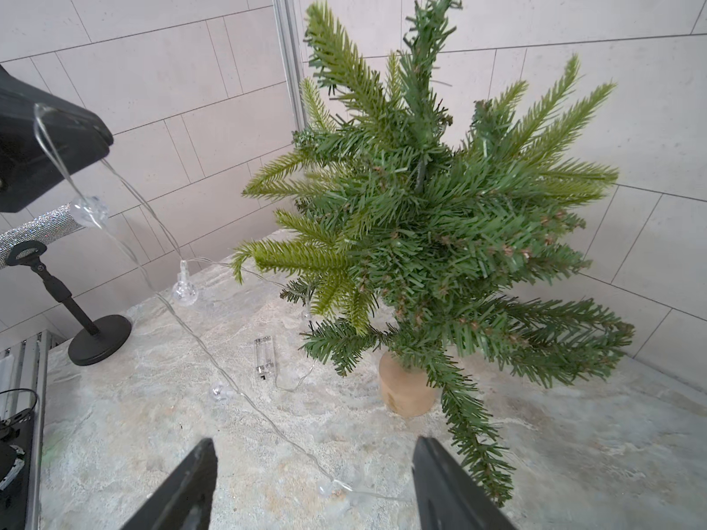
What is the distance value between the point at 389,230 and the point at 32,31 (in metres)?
0.672

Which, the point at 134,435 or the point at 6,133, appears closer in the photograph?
the point at 6,133

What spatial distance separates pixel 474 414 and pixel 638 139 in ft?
1.116

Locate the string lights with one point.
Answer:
(184, 292)

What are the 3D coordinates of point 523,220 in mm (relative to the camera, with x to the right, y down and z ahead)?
(103, -25, 199)

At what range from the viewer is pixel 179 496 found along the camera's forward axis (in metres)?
0.059

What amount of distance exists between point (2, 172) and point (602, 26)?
51.8 centimetres

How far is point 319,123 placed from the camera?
0.254m

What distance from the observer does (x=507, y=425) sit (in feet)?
1.263

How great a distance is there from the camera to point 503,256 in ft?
0.625

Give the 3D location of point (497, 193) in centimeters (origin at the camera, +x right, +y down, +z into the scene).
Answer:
(9.7, -4.6, 22.1)

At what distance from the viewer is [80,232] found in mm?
558

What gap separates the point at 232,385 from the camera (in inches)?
17.79

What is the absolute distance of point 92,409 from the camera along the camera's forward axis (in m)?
0.432

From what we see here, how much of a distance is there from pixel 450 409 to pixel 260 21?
0.777 metres

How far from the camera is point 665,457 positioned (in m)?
0.353

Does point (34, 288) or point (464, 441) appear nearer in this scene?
point (464, 441)

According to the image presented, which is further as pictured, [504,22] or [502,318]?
[504,22]
